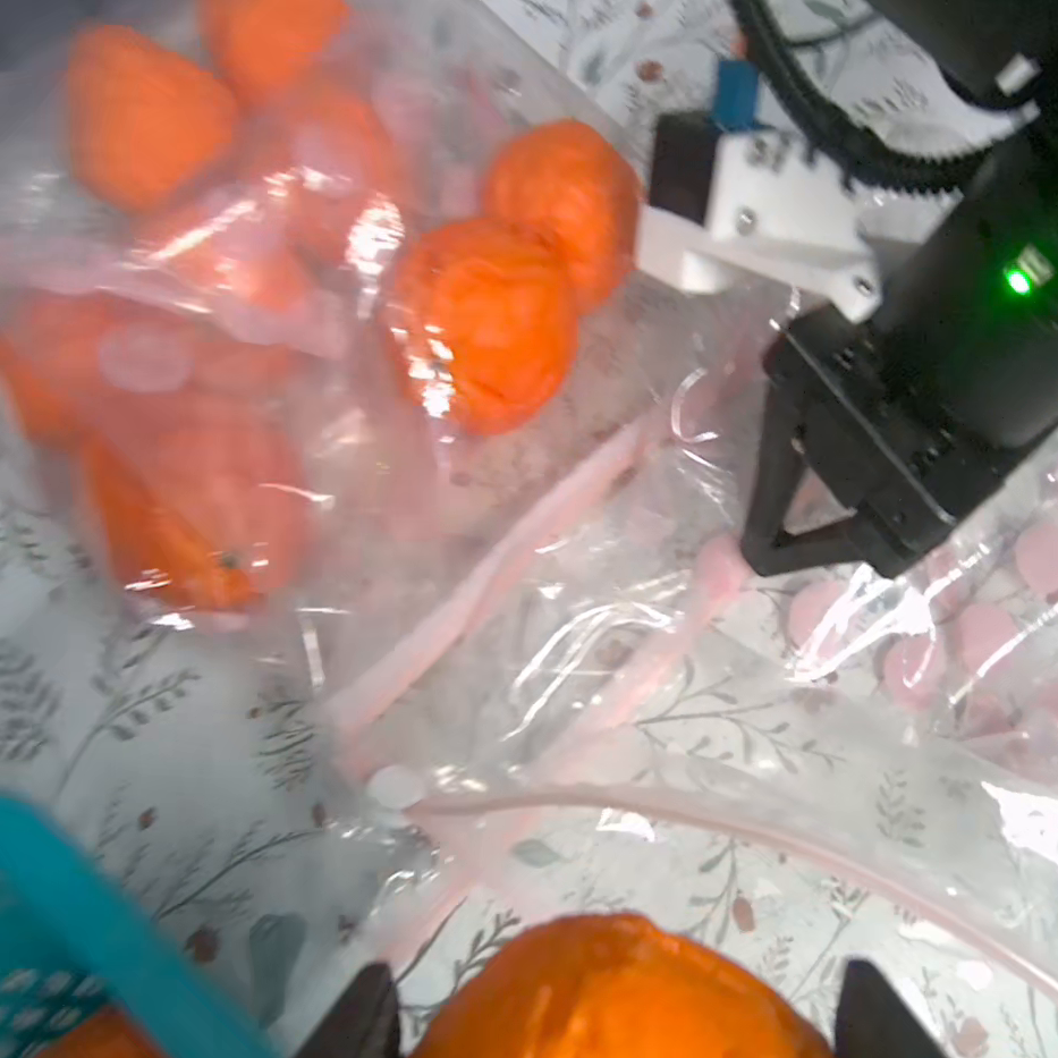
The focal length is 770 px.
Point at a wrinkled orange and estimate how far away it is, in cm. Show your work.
Position in the image: (480, 297)
Endpoints: (396, 356), (573, 293)
Size in pixels = √((573 − 396)² + (356 − 293)²) = 188 px
Actual size ≈ 6.8 cm
Depth = focal length × actual size / size in pixels = 770 × 6.8 / 188 = 27.9 cm
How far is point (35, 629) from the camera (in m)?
0.29
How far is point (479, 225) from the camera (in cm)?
28.1
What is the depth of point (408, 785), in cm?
27.6
